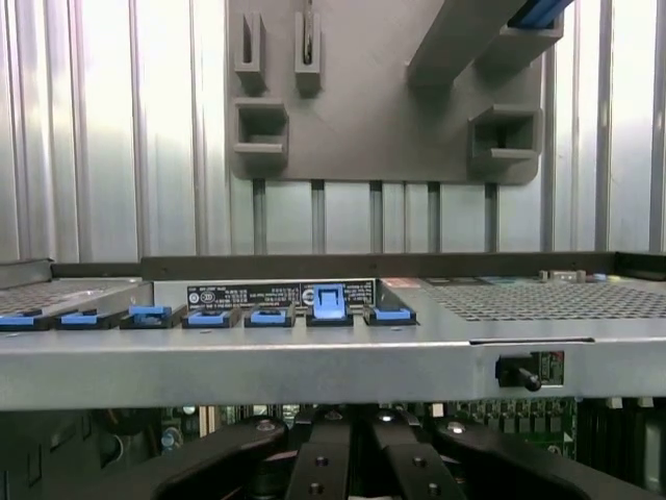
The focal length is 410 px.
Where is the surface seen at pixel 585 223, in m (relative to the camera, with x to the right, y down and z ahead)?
(0.177, -0.022, 0.284)

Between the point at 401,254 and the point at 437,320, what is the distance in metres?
0.127

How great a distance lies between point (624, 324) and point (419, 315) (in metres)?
0.066

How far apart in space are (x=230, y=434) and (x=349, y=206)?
0.202 metres

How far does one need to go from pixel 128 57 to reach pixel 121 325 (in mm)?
215

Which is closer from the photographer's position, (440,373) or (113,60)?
(440,373)

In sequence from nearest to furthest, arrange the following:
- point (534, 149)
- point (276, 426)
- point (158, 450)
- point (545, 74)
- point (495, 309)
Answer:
point (276, 426) < point (495, 309) < point (534, 149) < point (158, 450) < point (545, 74)

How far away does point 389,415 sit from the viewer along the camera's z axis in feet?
0.365

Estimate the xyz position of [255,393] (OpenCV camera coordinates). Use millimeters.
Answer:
(-21, 38, 112)

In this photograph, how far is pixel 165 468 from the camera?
82 millimetres

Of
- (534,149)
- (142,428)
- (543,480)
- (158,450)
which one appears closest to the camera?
(543,480)

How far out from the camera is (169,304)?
0.261 m

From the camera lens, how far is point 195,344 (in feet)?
0.374

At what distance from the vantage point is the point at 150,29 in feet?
0.877

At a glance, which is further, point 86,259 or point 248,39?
point 86,259

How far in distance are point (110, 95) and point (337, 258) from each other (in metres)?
0.185

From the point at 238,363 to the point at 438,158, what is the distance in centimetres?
21.4

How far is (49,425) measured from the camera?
16.9 cm

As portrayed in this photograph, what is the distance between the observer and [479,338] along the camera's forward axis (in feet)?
0.385

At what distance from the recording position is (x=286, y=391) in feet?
0.368

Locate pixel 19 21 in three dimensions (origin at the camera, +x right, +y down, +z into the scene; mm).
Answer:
(-203, -152, 264)

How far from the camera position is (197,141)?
272 millimetres

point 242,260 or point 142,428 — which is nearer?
point 142,428
